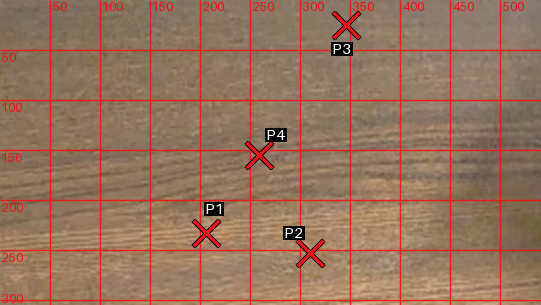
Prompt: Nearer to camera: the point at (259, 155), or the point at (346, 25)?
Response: the point at (259, 155)

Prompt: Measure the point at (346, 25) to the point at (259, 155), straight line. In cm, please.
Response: about 12.0 centimeters

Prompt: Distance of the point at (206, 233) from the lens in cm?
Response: about 36.5 centimeters

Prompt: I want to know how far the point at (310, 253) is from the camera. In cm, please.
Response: about 37.3 centimeters

